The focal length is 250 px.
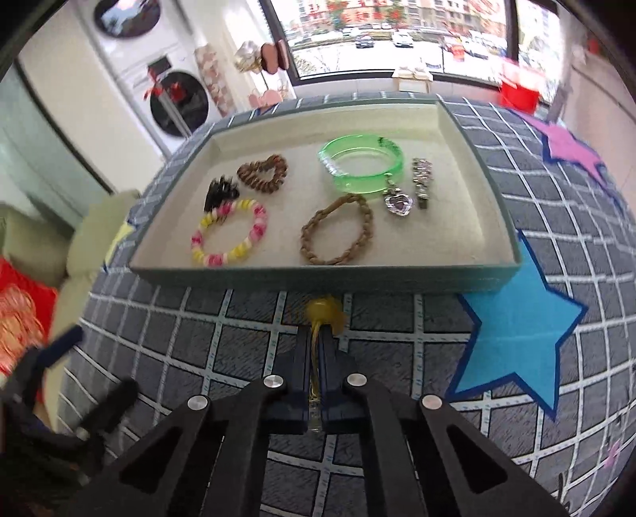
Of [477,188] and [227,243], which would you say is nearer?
[477,188]

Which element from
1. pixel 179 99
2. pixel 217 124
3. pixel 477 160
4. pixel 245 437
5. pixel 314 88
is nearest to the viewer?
pixel 245 437

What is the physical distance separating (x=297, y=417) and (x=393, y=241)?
0.408 feet

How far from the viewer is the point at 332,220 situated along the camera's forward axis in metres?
0.175

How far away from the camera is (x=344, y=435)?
108 mm

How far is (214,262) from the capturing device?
0.179m

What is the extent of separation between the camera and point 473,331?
0.116 metres

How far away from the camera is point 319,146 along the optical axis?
232 millimetres

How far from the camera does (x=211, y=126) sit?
1.208 feet

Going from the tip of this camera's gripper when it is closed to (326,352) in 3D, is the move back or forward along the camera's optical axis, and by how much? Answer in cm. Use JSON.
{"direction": "back", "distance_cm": 3.1}

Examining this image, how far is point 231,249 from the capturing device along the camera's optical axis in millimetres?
188

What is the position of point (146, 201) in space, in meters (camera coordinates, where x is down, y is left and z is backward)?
(-0.104, 0.244, -0.293)

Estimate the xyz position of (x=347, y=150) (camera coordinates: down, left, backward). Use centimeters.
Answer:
(-11.5, -3.4, -21.0)

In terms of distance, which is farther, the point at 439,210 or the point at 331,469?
the point at 439,210

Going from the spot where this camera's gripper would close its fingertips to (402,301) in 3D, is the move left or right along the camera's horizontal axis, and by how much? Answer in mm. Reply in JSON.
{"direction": "right", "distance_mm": 53}

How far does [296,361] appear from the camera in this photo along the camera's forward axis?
0.093m

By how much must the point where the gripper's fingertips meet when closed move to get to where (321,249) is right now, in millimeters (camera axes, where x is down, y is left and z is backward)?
(-52, -6, -36)

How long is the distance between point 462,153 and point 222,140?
278 mm

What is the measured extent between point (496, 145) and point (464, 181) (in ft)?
0.314

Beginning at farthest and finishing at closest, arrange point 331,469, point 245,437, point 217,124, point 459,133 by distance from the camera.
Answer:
point 217,124
point 459,133
point 331,469
point 245,437

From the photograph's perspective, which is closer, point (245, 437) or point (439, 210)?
point (245, 437)

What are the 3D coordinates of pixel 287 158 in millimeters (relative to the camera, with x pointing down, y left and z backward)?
(-119, 24, -235)

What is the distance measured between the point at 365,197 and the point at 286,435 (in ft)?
0.558

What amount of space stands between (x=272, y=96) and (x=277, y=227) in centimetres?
166.5

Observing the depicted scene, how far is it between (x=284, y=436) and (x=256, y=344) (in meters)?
0.060

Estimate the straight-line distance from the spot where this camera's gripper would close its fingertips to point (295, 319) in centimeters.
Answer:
2.4

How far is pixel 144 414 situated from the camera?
0.136 m
